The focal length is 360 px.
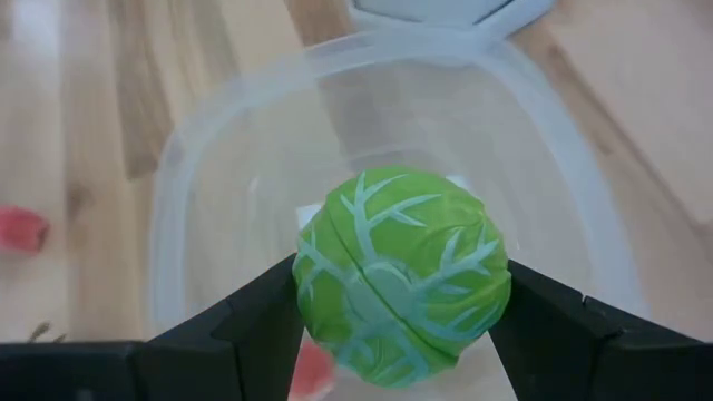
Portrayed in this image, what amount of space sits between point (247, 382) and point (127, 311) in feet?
0.552

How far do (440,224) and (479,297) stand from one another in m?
0.017

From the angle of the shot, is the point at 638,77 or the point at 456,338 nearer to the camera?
the point at 456,338

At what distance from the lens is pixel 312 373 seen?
0.458 ft

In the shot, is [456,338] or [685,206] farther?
[685,206]

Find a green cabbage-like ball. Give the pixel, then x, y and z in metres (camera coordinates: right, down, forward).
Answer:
[401, 273], at (0.009, 0.014, 0.075)

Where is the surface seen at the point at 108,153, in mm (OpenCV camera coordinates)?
(-162, -32, 233)

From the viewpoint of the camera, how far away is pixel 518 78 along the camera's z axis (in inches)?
5.88

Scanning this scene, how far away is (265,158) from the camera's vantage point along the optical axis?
20.9 centimetres

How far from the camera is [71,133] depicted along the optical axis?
9.68 inches

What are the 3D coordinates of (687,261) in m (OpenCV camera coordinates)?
(0.140, 0.025, 0.152)

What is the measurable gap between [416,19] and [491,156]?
0.268 ft

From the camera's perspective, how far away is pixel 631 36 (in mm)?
192

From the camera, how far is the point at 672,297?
0.489 ft

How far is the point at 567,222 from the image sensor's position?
0.157 m

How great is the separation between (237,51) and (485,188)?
0.183 metres

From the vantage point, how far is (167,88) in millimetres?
243

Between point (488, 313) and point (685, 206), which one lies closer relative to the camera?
point (488, 313)
